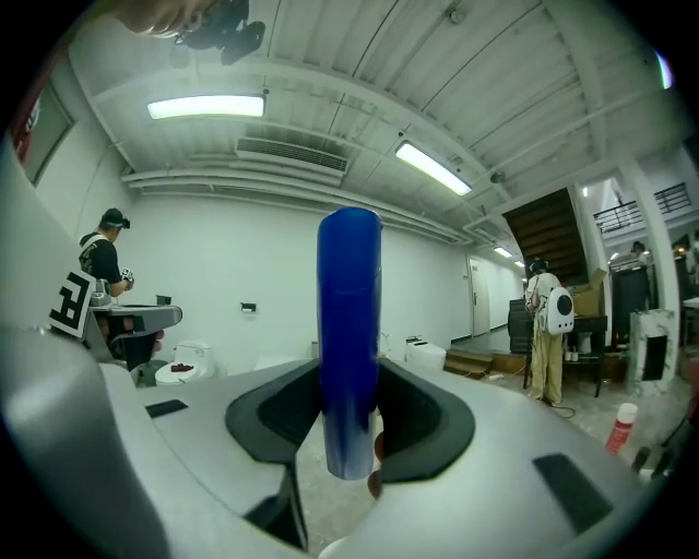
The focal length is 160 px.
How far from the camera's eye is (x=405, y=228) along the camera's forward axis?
283.9cm

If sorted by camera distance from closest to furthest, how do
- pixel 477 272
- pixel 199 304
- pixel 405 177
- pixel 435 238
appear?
pixel 199 304, pixel 405 177, pixel 435 238, pixel 477 272

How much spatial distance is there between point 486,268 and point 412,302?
11.313 ft

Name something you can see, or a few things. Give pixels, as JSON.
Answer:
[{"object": "tall blue bottle", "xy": [350, 316]}]

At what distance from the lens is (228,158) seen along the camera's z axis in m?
1.52

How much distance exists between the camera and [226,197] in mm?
1812

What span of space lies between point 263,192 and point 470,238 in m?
4.09

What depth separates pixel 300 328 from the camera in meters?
2.03

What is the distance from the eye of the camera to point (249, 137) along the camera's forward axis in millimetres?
1259

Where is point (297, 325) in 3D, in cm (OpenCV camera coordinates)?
(-70.5, 63.7, 202.2)

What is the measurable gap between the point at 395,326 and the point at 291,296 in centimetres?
169.4

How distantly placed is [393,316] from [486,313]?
3439 mm

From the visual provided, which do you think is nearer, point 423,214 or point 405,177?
point 405,177

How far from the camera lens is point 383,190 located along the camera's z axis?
2.44 metres

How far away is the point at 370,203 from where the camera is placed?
2.20 metres

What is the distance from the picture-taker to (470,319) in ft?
11.71

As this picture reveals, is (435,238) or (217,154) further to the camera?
(435,238)

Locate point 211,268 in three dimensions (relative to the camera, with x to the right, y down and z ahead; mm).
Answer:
(-1765, -107, 1695)
